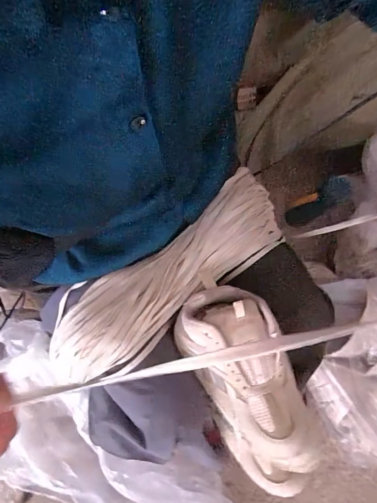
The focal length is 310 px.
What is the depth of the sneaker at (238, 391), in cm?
43.3
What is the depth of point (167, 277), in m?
0.421
